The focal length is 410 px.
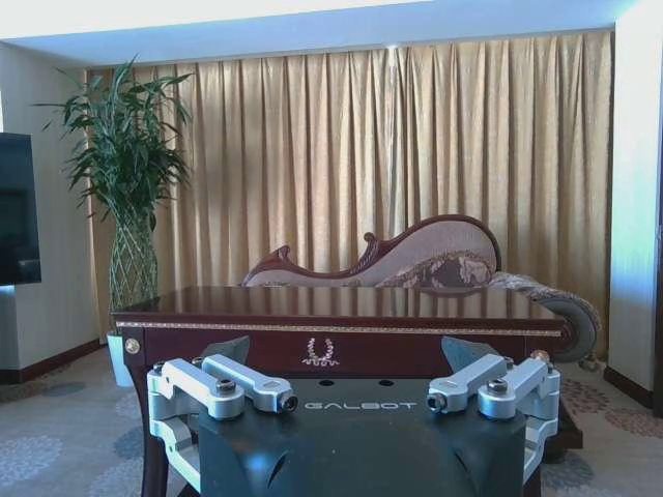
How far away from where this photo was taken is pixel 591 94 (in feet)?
9.537

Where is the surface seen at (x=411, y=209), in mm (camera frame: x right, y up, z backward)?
(646, 318, -3102)

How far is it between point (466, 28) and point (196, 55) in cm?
191.9

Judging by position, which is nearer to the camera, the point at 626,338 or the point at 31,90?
the point at 626,338

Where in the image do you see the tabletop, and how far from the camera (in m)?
(342,303), 1.181 m

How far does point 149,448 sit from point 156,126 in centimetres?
223.4

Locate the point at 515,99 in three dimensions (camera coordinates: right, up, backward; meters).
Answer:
(1.391, 1.120, -2.978)

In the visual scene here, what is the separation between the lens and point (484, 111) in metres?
3.012

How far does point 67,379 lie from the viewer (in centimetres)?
279.3

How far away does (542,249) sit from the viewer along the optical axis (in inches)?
118.21

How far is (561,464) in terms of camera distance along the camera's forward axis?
1717mm

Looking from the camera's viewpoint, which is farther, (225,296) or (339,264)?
(339,264)

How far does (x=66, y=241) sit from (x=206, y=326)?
8.832 ft

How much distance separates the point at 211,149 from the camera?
326.8 cm

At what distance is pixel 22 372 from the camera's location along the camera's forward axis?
2748 mm

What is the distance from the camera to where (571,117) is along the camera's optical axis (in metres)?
2.932

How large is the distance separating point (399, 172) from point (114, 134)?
1957 mm

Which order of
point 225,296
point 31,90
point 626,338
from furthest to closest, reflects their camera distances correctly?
1. point 31,90
2. point 626,338
3. point 225,296
